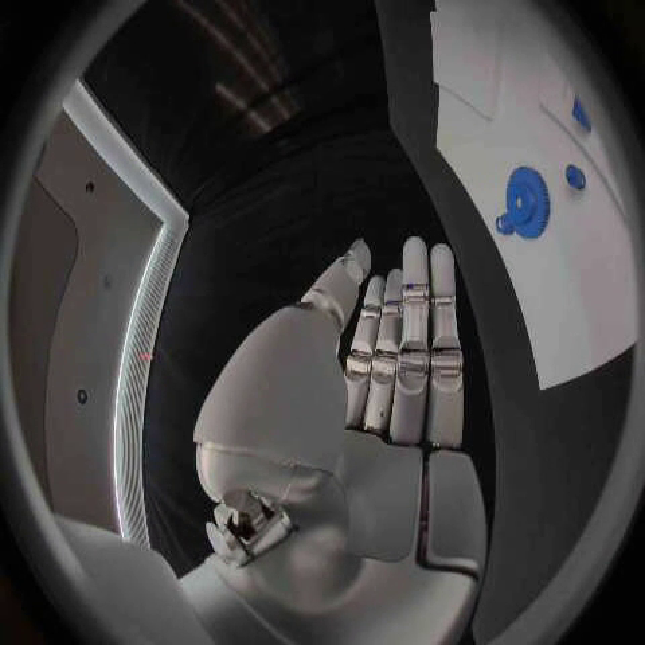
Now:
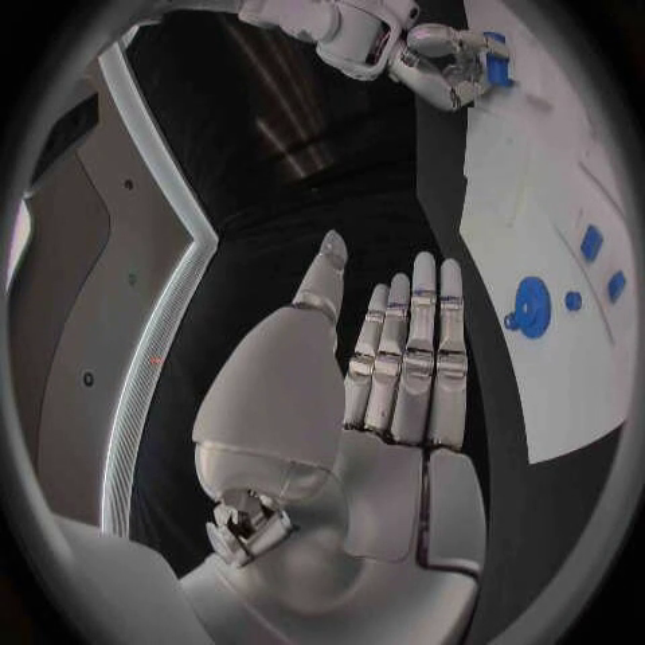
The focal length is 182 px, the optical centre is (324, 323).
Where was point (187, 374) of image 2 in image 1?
[175, 360]
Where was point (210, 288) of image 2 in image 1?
[186, 268]
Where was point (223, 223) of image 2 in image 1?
[191, 198]
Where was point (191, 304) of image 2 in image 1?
[170, 289]
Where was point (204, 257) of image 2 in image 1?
[177, 238]
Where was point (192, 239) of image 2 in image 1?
[162, 223]
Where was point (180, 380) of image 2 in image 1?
[170, 369]
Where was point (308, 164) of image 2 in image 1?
[272, 116]
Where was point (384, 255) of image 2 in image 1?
[361, 196]
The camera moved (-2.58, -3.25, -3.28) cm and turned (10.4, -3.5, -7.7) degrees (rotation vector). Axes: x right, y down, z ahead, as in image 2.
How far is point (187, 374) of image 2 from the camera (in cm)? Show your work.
In image 1: (175, 360)
Lens distortion: too large to triangulate
Depth by eye ≈ 101.0 cm
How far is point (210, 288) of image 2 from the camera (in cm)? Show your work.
In image 1: (186, 268)
Lens distortion: too large to triangulate
Depth by eye ≈ 132.9 cm
